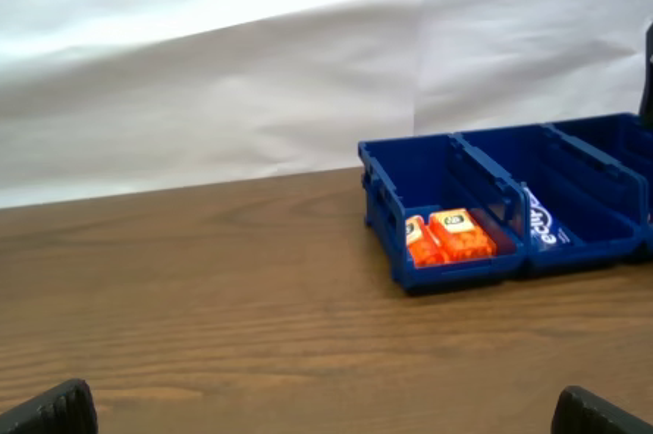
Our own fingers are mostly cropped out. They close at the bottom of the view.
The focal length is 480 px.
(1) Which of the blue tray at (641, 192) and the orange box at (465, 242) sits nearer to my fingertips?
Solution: The orange box is the closer one.
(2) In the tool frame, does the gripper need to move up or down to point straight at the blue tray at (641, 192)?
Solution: For pointing at the blue tray at (641, 192), the required vertical shift in the gripper's own frame is down.
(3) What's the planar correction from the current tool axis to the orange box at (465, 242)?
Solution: Move the gripper 10.8 cm right and 10.7 cm down.
